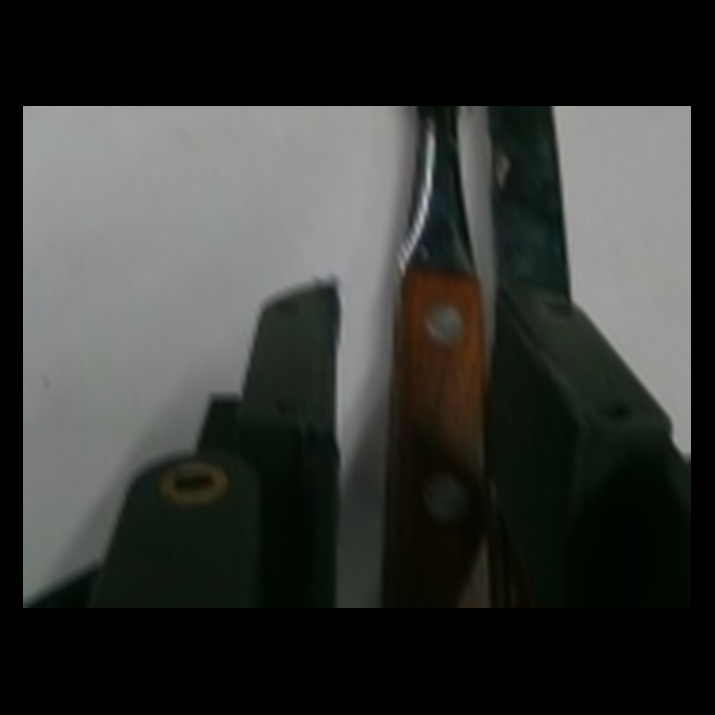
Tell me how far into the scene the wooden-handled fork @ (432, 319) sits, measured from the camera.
11.3cm.

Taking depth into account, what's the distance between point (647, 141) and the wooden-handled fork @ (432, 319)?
7.6cm.

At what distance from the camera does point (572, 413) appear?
7.6cm.

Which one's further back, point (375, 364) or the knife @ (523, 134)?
The knife @ (523, 134).

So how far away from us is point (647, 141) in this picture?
16.0cm.

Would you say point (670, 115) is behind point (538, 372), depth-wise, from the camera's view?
Yes.

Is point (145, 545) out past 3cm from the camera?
Yes.

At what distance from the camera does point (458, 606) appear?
9.1cm.

